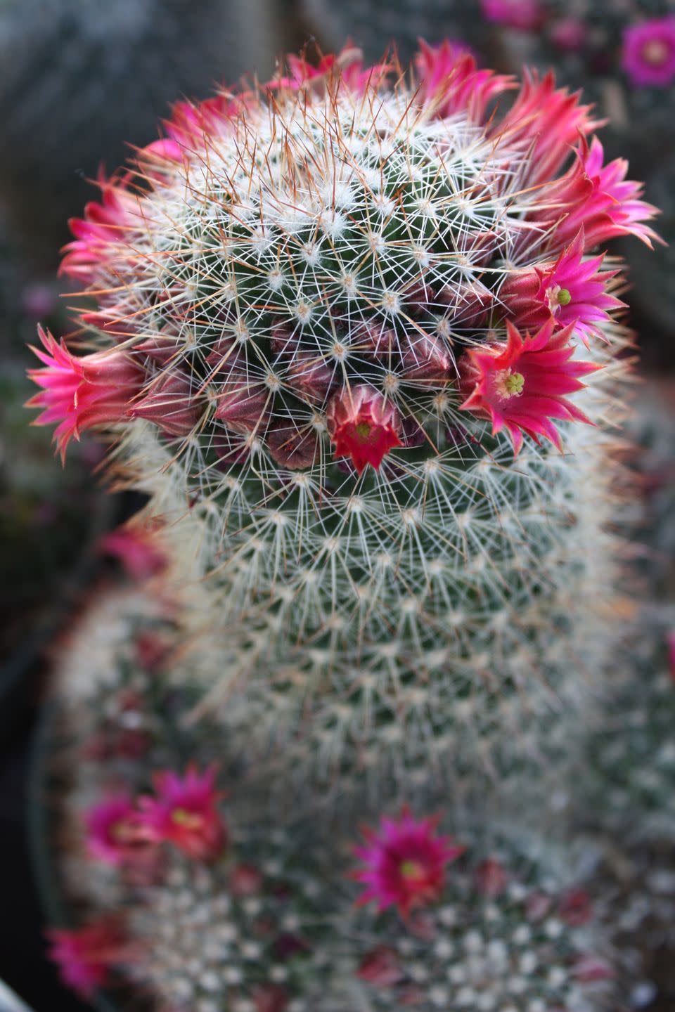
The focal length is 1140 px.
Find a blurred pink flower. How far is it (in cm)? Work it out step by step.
Location: (403, 862)
Opposite edges: (358, 903), (437, 822)
Span in the image = sqrt((437 - 358)**2 + (903 - 822)**2) = 113 px
Actual span ~ 1.7 cm
Distance = focal length * actual span / span in the image = 1140 * 1.7 / 113 = 17.2 cm
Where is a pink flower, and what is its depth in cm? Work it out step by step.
Location: (525, 384)
Opposite edges: (460, 406), (598, 367)
Span in the image = sqrt((598 - 460)**2 + (406 - 367)**2) = 143 px
Actual span ~ 1.6 cm
Distance = focal length * actual span / span in the image = 1140 * 1.6 / 143 = 12.8 cm
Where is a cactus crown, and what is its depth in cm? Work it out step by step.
Location: (368, 384)
Opposite edges: (301, 60), (428, 738)
Span in the image = sqrt((428 - 301)**2 + (738 - 60)**2) = 690 px
Actual span ~ 8.8 cm
Distance = focal length * actual span / span in the image = 1140 * 8.8 / 690 = 14.5 cm
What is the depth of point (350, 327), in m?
0.134
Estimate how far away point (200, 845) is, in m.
0.178
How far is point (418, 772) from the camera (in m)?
0.180
